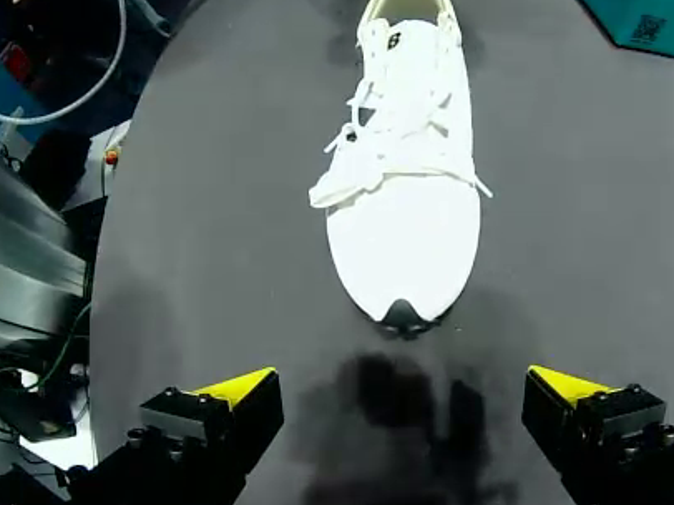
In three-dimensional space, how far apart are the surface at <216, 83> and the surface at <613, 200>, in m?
0.43 m
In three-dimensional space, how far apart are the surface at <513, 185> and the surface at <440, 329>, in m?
0.13 m
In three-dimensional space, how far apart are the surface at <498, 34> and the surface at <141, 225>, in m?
0.43 m
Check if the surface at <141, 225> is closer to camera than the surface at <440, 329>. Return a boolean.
False
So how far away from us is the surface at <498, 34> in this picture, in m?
0.31 m
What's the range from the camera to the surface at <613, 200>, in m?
0.22 m
